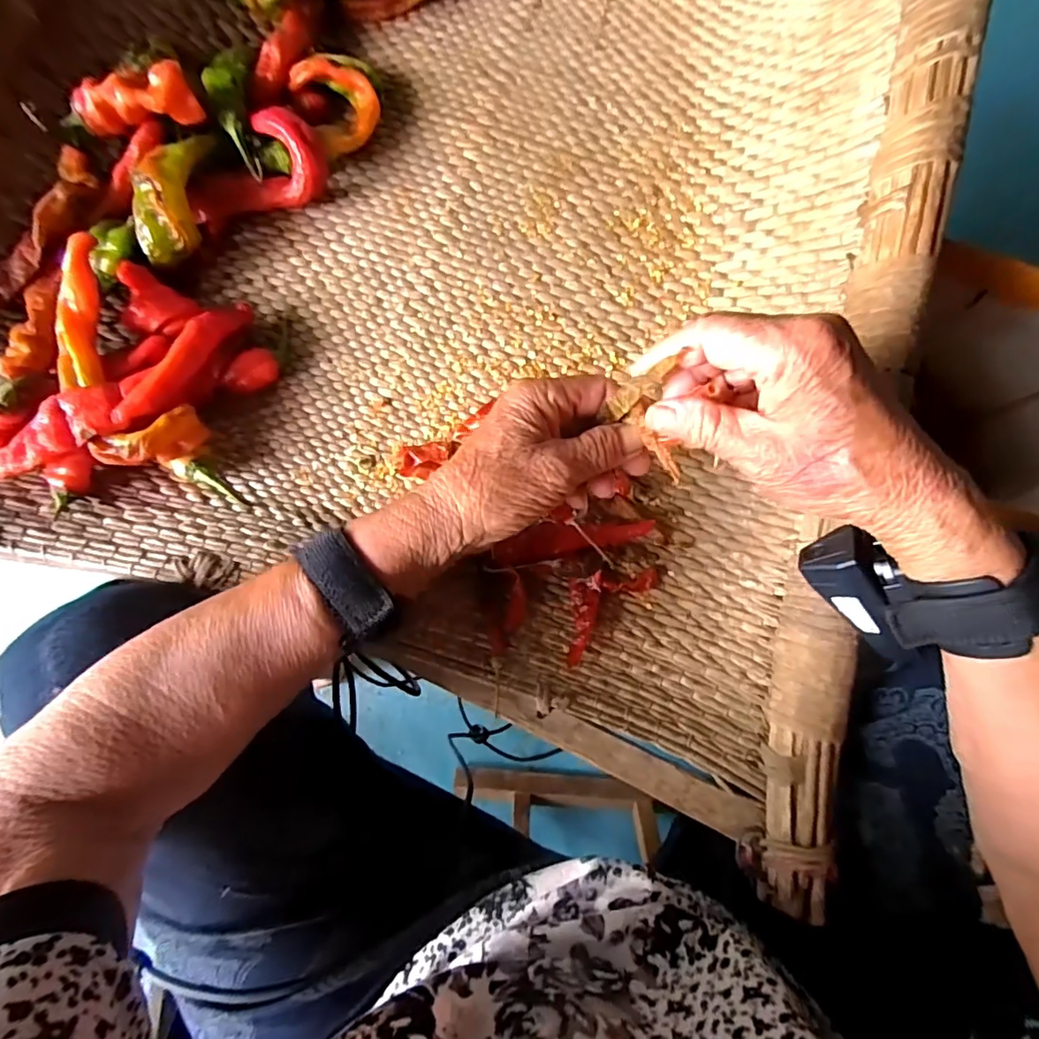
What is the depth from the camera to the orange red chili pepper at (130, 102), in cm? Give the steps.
Opposite edges: (70, 107), (193, 90)
Real span across the view ≈ 7.8 cm
Apparent span = sqrt((193 - 70)^2 + (107 - 90)^2) = 124 px
Focal length ≈ 530 px
Depth = focal length * real span / apparent span = 530 * 7.8 / 124 = 33.3 cm
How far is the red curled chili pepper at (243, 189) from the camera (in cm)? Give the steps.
Opposite edges: (190, 194), (326, 151)
Real span across the view ≈ 9.9 cm
Apparent span = sqrt((326 - 190)^2 + (194 - 151)^2) = 143 px
Depth = focal length * real span / apparent span = 530 * 9.9 / 143 = 36.7 cm
